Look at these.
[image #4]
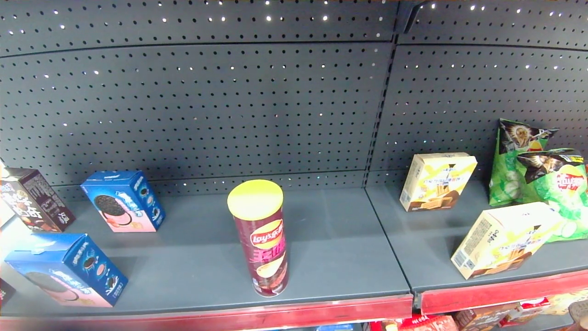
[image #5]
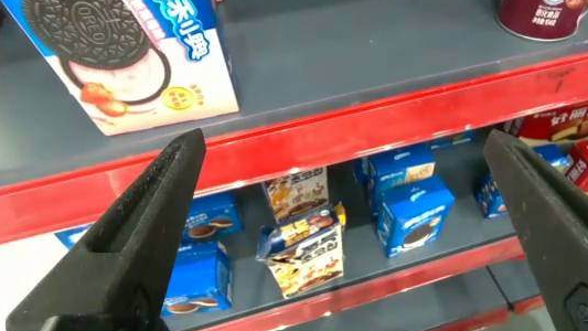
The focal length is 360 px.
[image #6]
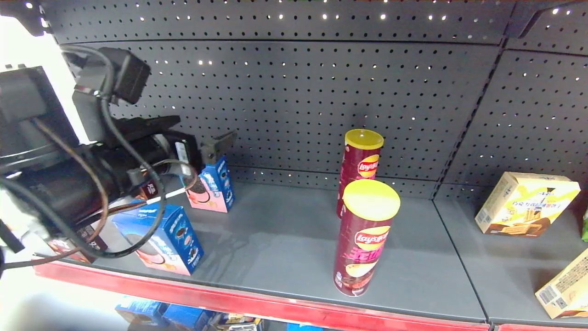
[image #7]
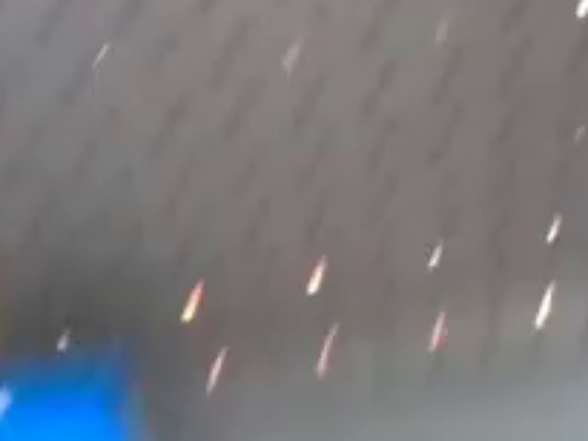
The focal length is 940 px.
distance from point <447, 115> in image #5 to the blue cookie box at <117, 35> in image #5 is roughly 22.4 cm
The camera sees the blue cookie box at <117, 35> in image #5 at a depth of 19.7 cm.
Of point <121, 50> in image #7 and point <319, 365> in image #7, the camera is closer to point <121, 50> in image #7.
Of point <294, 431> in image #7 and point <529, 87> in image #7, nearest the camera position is point <529, 87> in image #7.
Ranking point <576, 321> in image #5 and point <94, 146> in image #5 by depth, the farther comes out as point <94, 146> in image #5.
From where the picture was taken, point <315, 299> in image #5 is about 56.3 cm away.
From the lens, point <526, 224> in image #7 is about 31.2 cm away.
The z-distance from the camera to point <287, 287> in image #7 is 28.8 cm.
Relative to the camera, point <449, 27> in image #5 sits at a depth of 29.4 cm.
